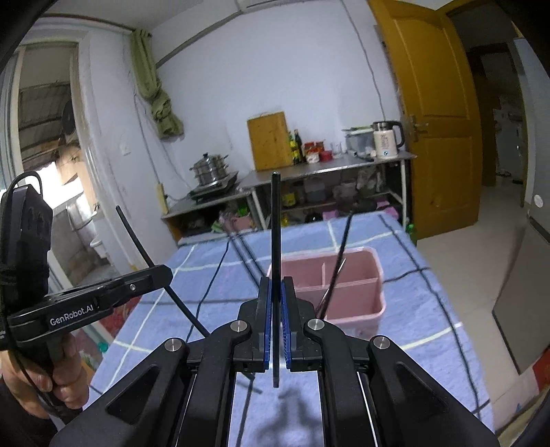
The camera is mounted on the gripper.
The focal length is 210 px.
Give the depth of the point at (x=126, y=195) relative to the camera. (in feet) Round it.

About 4 feet.

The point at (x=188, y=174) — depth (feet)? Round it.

About 6 feet.

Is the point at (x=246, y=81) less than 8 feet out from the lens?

Yes.

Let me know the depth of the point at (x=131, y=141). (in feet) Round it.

About 4 feet.

